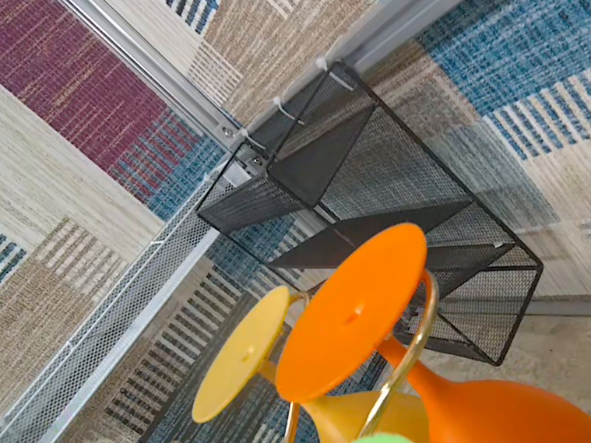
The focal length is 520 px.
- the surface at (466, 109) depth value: 513 mm.
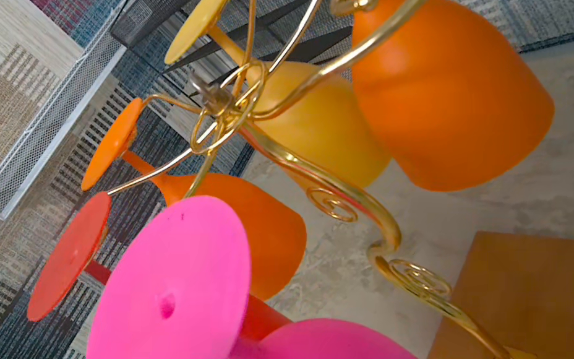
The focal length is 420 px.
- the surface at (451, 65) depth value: 248 mm.
